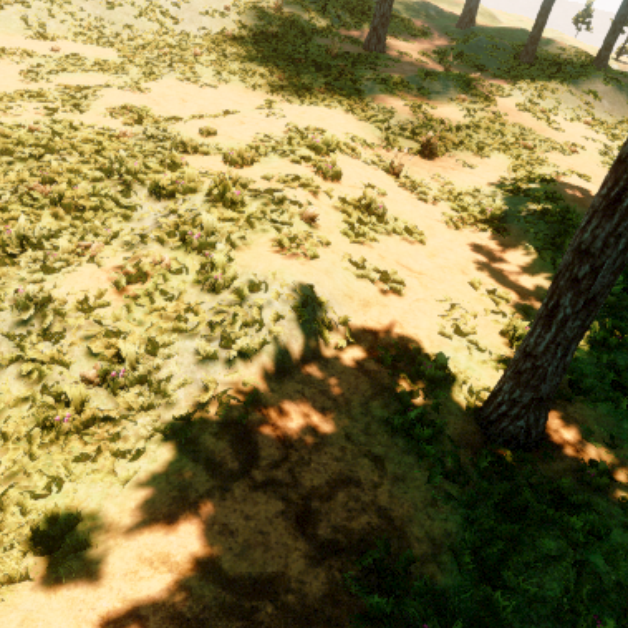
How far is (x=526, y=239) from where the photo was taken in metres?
12.2

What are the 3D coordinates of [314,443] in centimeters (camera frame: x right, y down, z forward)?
(2, 152, 638)

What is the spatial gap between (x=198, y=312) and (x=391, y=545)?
411 centimetres

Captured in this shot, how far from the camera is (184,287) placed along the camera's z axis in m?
8.10

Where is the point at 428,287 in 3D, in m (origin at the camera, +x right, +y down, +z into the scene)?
(2.16, -0.51, 9.83)

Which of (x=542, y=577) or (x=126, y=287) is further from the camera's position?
(x=126, y=287)

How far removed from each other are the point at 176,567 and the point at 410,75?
21407mm

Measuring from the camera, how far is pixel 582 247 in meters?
5.58

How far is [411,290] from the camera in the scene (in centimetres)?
960

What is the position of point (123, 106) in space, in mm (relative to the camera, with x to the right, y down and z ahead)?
(-5333, -5867, 15023)

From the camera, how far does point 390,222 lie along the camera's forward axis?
36.9 feet

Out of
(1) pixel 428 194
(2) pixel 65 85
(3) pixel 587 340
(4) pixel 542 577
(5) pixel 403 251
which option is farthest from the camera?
(2) pixel 65 85

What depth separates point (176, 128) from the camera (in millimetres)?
13374

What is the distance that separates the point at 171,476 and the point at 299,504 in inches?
54.5

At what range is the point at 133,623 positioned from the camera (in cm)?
457

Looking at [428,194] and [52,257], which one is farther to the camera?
[428,194]

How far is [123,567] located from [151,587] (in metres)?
0.34

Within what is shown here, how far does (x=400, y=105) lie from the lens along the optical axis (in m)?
18.6

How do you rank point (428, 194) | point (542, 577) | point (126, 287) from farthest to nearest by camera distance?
1. point (428, 194)
2. point (126, 287)
3. point (542, 577)

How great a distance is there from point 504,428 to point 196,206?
6562mm

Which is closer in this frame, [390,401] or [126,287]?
[390,401]

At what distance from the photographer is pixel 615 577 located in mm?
5263

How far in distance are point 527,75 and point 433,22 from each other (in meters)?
14.0
